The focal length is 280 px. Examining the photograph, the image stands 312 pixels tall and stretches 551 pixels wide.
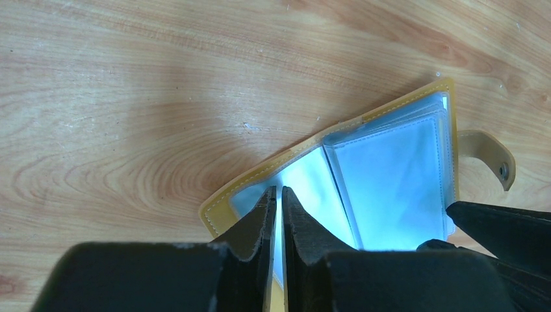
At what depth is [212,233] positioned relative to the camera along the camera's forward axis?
0.149 m

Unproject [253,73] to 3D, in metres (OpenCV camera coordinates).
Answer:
(-0.012, -0.040, 0.131)

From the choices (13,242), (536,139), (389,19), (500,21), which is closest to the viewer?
(13,242)

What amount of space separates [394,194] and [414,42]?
8.9 centimetres

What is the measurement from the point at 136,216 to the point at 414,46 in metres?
0.175

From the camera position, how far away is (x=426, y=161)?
0.153m

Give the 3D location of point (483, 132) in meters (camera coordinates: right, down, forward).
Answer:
(0.154, -0.020, 0.211)

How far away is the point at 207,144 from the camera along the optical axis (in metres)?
0.133

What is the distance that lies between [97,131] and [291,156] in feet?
0.293

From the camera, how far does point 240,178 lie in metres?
0.145

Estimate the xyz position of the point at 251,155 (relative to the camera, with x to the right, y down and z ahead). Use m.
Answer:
(-0.015, -0.002, 0.144)

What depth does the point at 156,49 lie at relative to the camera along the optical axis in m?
0.112

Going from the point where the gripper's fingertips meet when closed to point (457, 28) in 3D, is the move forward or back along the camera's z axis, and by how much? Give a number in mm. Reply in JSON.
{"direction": "forward", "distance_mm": 21}

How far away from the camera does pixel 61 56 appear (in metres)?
0.101

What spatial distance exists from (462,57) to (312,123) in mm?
114

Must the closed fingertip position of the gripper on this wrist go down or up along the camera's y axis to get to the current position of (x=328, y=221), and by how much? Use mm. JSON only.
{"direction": "down", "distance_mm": 21}

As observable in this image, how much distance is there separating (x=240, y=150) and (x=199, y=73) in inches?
1.61

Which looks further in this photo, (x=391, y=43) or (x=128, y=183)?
(x=391, y=43)

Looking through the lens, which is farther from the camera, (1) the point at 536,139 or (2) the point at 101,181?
(1) the point at 536,139

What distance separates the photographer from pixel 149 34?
0.359 feet

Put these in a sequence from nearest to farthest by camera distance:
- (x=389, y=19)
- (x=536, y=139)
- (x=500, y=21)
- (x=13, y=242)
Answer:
1. (x=13, y=242)
2. (x=389, y=19)
3. (x=500, y=21)
4. (x=536, y=139)

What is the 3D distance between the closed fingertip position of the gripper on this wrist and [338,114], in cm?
5.5

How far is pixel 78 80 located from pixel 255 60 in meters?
0.071

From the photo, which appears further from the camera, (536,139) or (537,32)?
(536,139)

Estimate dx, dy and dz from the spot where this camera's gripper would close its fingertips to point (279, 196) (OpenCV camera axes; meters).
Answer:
(0.001, 0.003, 0.003)

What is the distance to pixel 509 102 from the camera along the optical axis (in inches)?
8.48

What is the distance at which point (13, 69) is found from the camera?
0.319 feet
